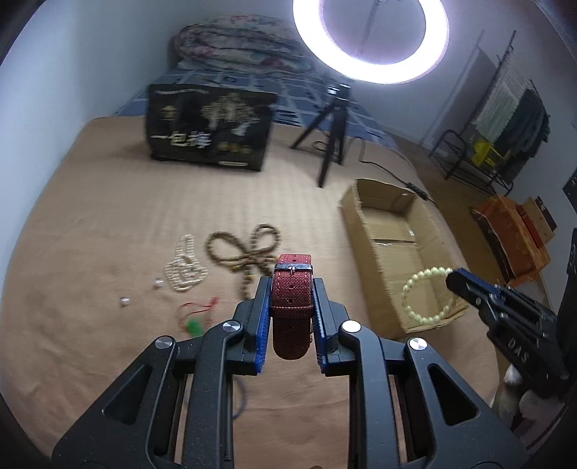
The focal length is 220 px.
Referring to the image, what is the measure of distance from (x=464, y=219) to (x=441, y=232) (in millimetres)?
1182

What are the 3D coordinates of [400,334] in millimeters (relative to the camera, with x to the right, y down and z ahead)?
(130, 125, 214)

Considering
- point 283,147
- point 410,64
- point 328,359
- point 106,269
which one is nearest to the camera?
point 328,359

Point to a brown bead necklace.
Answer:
(245, 253)

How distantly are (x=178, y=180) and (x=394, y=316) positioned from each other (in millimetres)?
382

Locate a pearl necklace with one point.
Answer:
(184, 269)

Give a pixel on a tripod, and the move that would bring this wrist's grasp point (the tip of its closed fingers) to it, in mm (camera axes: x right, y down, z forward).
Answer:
(337,119), offset (89, -236, 242)

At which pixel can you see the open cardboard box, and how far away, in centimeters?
(397, 249), 36.6 centimeters

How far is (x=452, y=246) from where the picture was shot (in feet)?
1.453

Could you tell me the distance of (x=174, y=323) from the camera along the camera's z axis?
21.2cm

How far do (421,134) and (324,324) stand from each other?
2359 mm

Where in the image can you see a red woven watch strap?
(291, 303)

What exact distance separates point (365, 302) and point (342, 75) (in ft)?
1.203

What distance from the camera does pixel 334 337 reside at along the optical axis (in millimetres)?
72

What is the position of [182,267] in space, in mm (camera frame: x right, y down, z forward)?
(-135, 51, 255)

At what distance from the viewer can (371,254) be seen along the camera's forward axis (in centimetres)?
27.6

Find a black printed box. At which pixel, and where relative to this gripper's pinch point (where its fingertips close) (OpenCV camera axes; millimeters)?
[209,126], offset (-136, -207, 205)

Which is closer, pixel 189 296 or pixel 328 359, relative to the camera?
pixel 328 359

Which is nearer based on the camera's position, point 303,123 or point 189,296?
point 189,296

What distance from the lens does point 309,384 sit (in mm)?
208

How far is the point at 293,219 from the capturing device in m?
0.355

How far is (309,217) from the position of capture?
36.7cm

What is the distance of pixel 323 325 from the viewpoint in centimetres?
7.9
